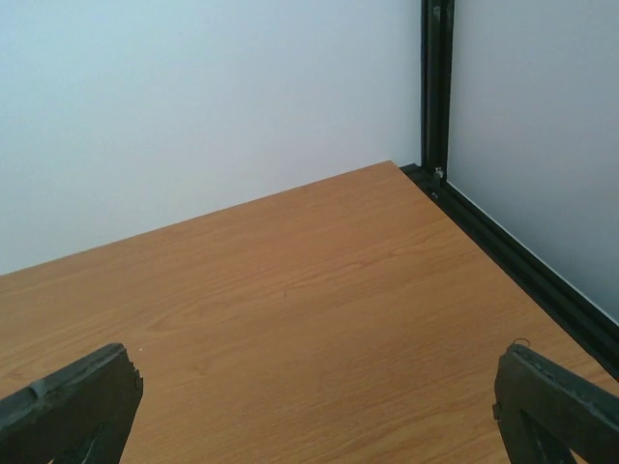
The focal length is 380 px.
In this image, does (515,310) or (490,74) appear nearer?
(515,310)

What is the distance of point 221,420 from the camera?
296mm

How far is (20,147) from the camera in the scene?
1.441 feet

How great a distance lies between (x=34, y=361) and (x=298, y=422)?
0.29 m

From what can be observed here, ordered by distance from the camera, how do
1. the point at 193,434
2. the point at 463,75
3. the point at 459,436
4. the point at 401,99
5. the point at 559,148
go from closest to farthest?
the point at 459,436
the point at 193,434
the point at 559,148
the point at 463,75
the point at 401,99

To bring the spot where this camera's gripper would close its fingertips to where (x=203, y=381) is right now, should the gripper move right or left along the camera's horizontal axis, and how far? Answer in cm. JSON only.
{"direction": "left", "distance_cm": 9.3}

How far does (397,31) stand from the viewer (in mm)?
465

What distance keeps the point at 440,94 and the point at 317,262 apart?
28.2cm

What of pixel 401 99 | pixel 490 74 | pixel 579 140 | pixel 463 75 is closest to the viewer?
pixel 579 140

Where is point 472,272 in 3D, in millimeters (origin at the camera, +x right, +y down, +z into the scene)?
(160, 40, 371)

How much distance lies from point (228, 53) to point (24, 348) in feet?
1.29

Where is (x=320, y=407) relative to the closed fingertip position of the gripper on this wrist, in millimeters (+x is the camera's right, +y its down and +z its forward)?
(7, 101, 194)

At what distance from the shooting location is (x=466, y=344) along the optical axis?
310mm

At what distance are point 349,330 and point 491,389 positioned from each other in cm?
12.1

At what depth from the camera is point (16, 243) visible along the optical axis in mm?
504

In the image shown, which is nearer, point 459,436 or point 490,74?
point 459,436

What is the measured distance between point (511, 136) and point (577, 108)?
0.09 meters

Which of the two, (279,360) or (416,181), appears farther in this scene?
(416,181)

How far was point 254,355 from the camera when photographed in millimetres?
339

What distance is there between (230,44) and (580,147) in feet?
1.22

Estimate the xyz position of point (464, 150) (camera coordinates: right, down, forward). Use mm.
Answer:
(209, -109, 509)

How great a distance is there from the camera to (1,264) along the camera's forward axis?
1.692 feet

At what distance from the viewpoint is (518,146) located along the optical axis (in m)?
0.40

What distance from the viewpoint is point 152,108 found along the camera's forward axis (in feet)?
1.48

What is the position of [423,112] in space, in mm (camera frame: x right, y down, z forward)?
(159, -167, 530)

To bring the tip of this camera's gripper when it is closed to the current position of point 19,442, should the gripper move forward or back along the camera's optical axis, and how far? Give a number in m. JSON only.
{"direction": "back", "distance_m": 0.037}

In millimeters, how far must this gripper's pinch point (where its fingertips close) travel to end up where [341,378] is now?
229
